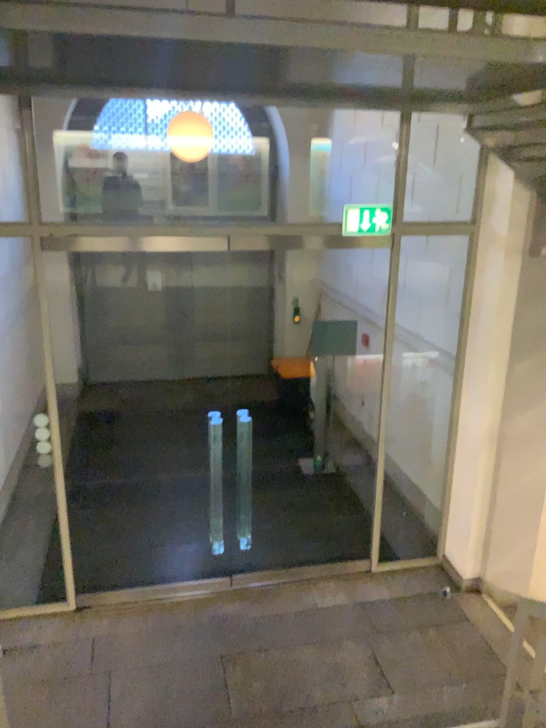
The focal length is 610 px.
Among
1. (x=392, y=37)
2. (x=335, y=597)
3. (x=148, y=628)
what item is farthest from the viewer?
(x=335, y=597)

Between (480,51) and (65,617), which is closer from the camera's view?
(480,51)

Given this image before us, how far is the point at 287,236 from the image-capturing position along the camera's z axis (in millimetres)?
4543

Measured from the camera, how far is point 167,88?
296cm

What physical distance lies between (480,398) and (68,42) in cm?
368

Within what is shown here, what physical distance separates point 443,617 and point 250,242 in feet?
10.7

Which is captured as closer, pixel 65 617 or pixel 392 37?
pixel 392 37

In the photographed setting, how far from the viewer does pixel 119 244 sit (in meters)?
4.23

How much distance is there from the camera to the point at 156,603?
4.87m

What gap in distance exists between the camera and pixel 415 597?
4.98m

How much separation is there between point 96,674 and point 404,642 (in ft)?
7.24

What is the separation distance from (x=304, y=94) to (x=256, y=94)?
0.81ft

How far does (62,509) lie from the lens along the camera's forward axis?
4.59m

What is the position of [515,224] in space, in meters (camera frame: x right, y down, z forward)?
(1.71, -0.92, 4.28)

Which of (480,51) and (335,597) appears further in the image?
(335,597)

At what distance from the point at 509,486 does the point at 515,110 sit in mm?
2834

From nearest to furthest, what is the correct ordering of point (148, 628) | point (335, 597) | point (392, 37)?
point (392, 37), point (148, 628), point (335, 597)

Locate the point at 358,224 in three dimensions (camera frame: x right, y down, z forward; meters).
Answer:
(0.64, -0.97, 4.48)

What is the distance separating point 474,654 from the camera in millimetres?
4410

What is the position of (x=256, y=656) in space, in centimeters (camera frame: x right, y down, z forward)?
(-11, 216, 438)

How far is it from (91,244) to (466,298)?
9.24 feet

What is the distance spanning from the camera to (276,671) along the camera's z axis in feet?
14.0

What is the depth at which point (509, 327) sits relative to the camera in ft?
14.7
